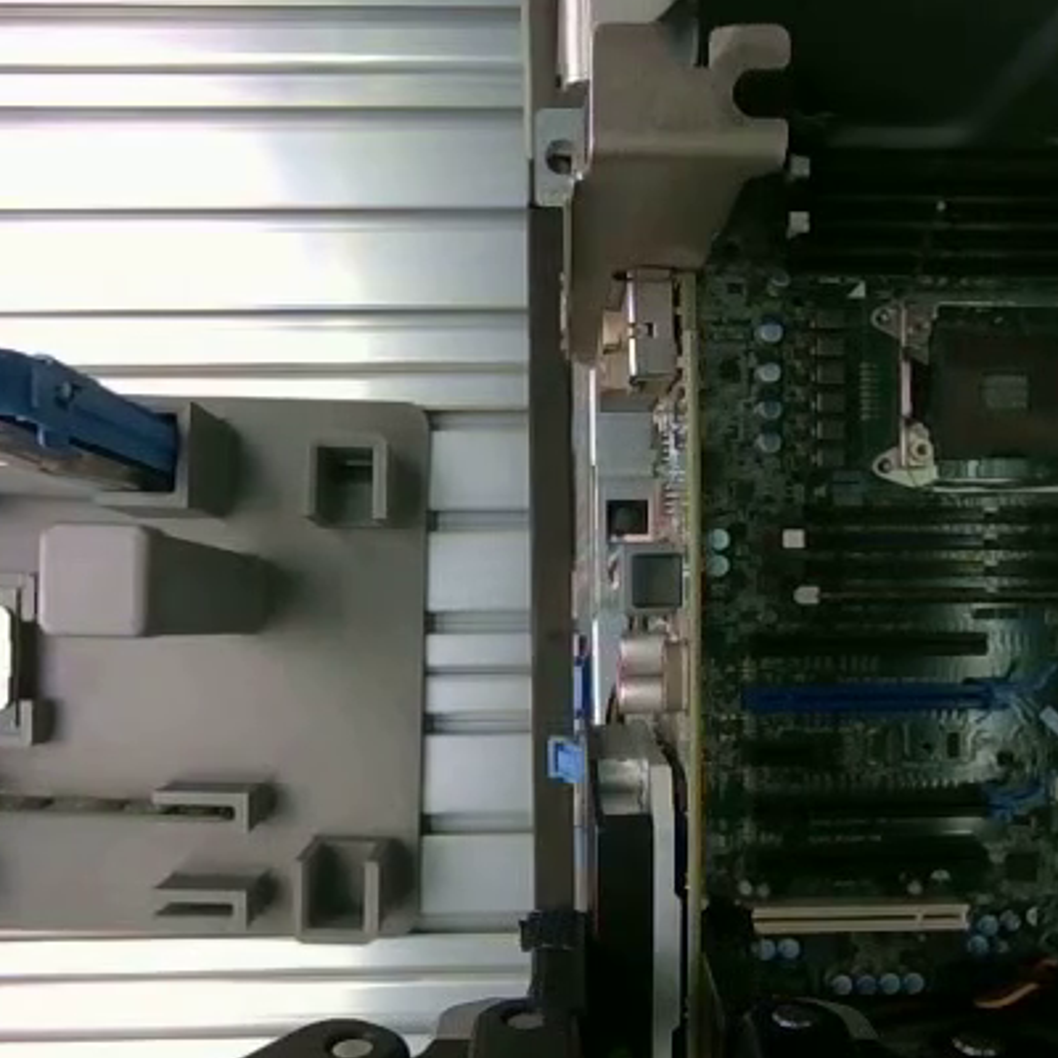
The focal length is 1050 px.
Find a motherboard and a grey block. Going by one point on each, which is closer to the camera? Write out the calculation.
Motherboard: pixel (1027, 527), depth ~ 39.6 cm
Grey block: pixel (112, 580), depth ~ 26.2 cm
Comparison: 26.2 < 39.6
Answer: grey block
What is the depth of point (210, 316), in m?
0.406
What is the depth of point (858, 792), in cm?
39.7
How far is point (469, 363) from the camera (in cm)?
40.8
